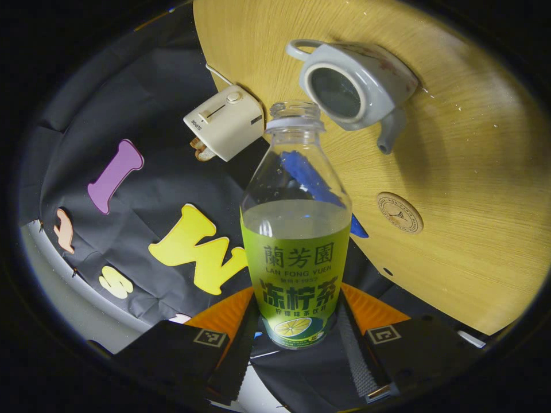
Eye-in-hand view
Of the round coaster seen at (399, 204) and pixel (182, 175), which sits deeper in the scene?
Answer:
pixel (182, 175)
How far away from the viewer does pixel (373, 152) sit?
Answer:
23.4 centimetres
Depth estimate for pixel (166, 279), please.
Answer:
58.7 centimetres
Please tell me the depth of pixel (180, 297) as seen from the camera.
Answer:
60.6 centimetres
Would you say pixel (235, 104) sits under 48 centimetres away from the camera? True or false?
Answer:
true
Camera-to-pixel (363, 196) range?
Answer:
37.4 centimetres
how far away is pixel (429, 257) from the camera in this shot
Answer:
29.1 centimetres
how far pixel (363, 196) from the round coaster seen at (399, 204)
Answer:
10.5 centimetres
